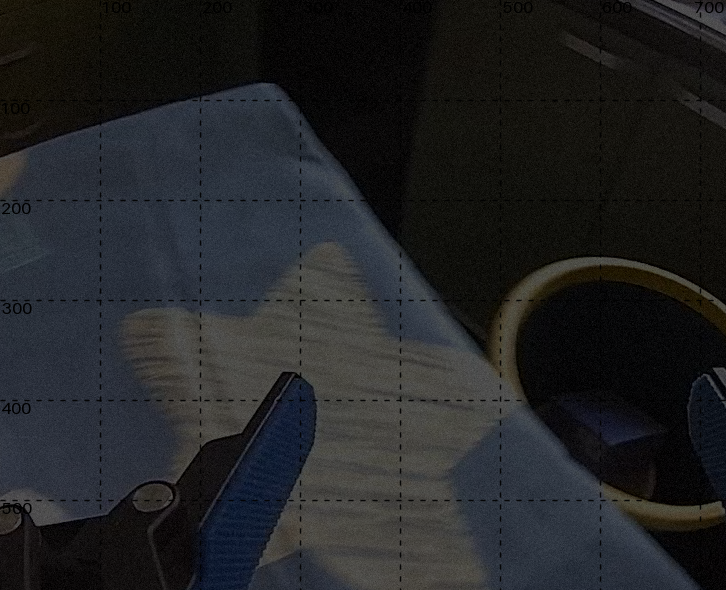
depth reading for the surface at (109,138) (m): 0.382
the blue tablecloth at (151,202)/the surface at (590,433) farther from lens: surface at (590,433)
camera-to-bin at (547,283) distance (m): 0.413
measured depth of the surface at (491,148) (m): 0.908
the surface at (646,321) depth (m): 0.442
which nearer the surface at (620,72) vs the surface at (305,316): surface at (305,316)
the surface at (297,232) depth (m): 0.361
